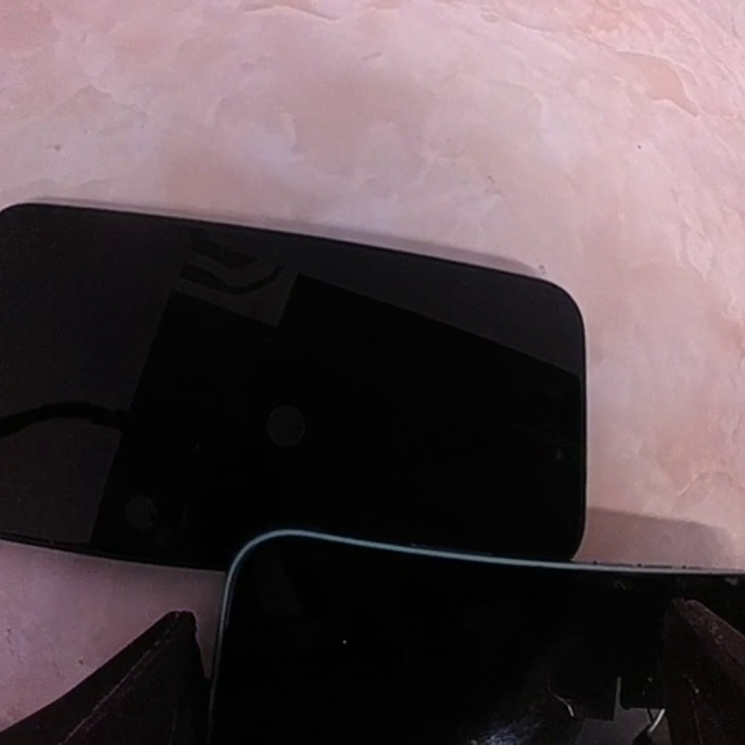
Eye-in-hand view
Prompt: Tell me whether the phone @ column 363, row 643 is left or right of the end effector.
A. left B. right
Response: A.

